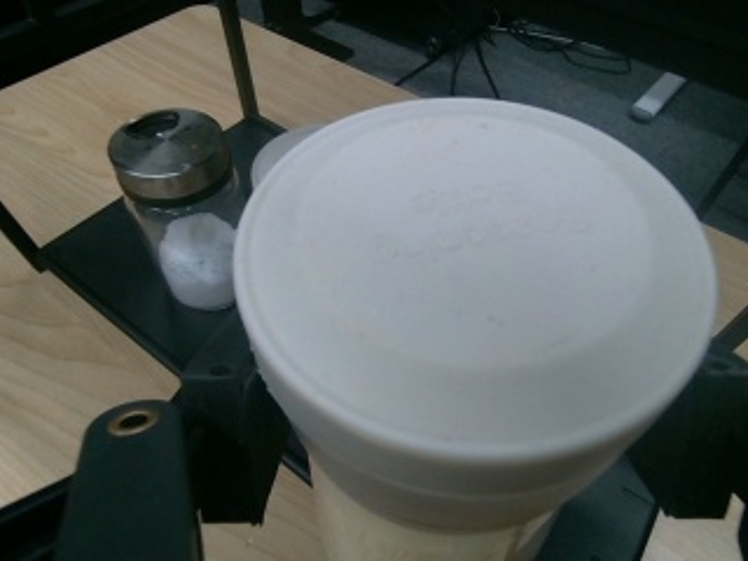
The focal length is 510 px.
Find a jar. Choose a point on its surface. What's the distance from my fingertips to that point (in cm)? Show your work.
Where the fingertips would meet: pixel (436, 320), depth ≈ 11.2 cm
Jar: pixel (169, 150), depth ≈ 23.0 cm
Ahead = object depth - fingertip depth = 23.0 - 11.2 = 11.8 cm
Right of the fingertips ≈ -11.2 cm
Down from the fingertips ≈ -6.9 cm
Distance = √(ahead² + right² + down²) = √(11.8² + (-11.2)² + (-6.9)²) = 17.7 cm
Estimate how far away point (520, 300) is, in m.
0.06
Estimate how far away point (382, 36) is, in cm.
186.9
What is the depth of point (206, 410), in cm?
7.1
